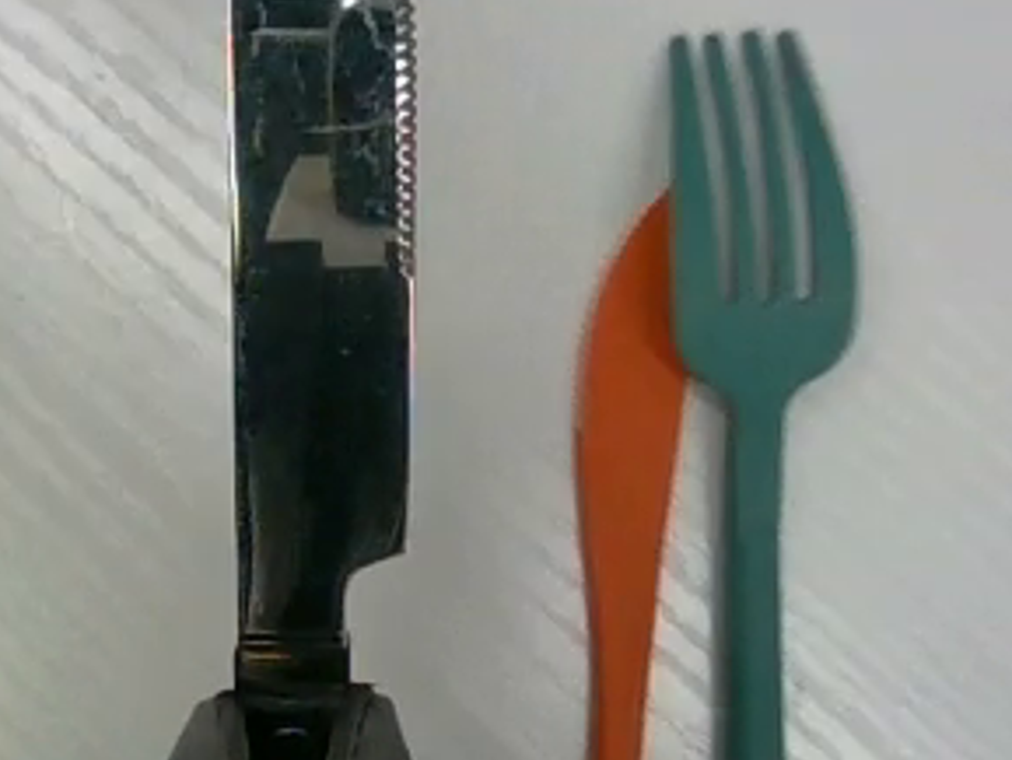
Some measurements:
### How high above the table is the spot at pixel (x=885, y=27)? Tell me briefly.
Relative to the table, the height of the spot at pixel (x=885, y=27) is 0.0cm.

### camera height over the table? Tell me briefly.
The lens's height over the table is 18.4cm.

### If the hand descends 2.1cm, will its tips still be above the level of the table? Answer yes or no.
yes

